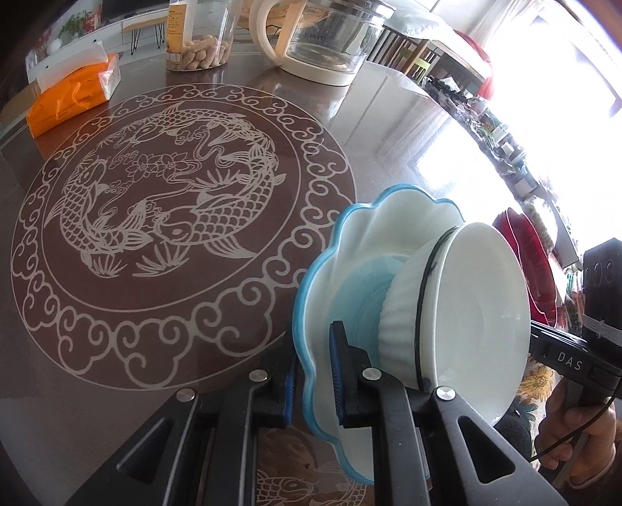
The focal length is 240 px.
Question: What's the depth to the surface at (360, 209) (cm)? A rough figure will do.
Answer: 12cm.

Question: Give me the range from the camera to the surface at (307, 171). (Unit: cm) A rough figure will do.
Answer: 20cm.

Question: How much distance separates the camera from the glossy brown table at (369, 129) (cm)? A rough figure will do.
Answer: Depth: 27cm.

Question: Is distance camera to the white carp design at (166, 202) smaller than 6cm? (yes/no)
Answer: No

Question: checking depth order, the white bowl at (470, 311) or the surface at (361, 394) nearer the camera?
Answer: Pretty sure it's the surface at (361, 394).

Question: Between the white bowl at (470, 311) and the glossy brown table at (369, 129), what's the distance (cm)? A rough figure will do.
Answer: That's roughly 25cm.

